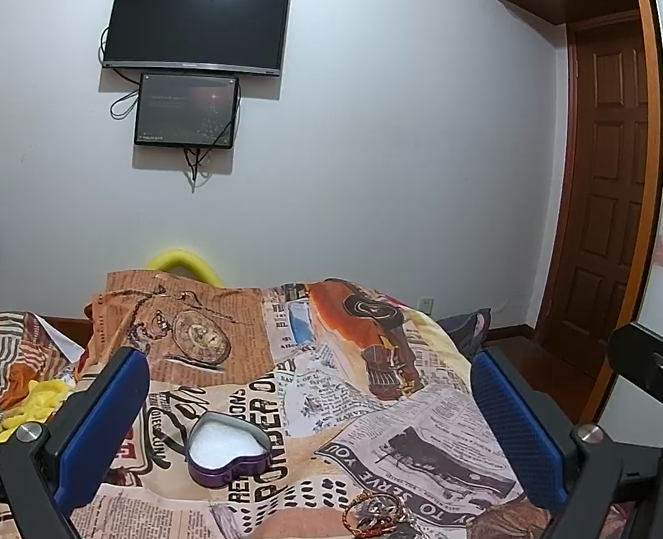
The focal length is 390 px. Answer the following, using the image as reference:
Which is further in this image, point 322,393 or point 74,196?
point 74,196

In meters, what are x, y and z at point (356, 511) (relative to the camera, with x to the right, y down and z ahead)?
(0.027, 0.236, 0.322)

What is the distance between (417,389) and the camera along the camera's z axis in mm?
624

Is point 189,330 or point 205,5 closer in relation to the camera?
point 189,330

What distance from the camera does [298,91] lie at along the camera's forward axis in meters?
1.49

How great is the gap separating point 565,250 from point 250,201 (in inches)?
70.41

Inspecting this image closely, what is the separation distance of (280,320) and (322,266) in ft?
2.66

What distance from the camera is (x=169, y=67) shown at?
4.068ft

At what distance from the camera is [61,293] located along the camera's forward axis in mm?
1388

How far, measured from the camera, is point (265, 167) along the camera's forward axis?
60.54 inches

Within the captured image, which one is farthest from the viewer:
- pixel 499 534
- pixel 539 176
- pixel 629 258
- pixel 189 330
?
pixel 539 176

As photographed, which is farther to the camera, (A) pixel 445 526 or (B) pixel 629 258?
(B) pixel 629 258

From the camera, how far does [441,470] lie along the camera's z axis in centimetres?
39.6

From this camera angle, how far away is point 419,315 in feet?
3.12

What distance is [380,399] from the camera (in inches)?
22.38

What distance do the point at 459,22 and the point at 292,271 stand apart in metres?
1.54

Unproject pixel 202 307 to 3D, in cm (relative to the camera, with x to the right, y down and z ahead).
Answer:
(-29.0, 8.9, 83.4)

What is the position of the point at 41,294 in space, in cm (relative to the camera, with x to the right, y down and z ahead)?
(-128.3, 13.8, 135.4)

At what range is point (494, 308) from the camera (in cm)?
217.7

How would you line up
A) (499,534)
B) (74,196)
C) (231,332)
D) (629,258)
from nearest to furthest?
(499,534)
(231,332)
(74,196)
(629,258)

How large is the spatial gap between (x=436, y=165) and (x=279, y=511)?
68.34 inches

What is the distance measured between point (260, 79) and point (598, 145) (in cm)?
180.9

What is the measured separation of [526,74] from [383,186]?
117.3cm
